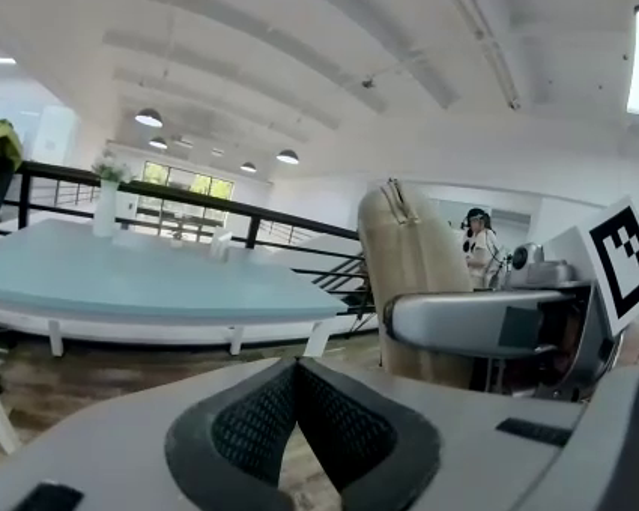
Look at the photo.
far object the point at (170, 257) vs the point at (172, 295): point at (170, 257)
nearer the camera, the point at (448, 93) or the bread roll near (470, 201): Can't see any bread roll.
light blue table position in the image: (113, 286)
